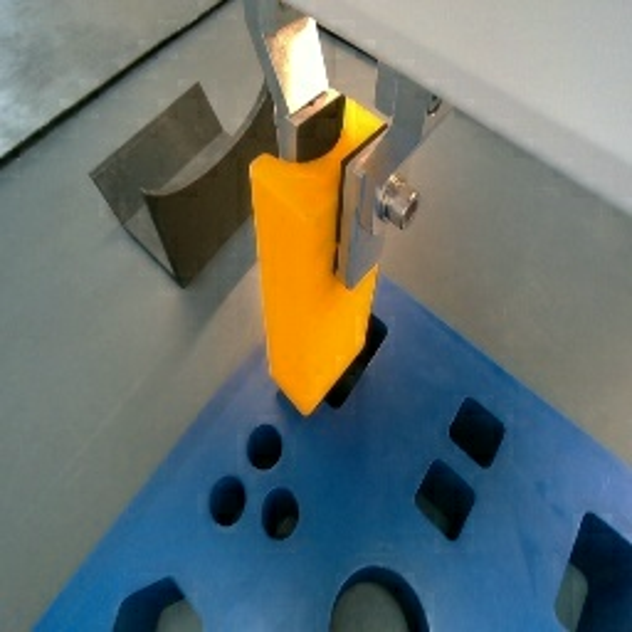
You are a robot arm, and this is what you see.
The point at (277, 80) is 175 millimeters above the table.
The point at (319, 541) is 50 millimeters above the table.
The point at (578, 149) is 201 millimeters above the table.
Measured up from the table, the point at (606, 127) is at 204 millimeters.
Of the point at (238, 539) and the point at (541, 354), the point at (238, 539) is higher.
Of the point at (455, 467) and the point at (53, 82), the point at (53, 82) is lower.
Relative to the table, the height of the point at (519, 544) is 51 millimeters.
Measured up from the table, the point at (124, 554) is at 50 millimeters.
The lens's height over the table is 243 millimeters.
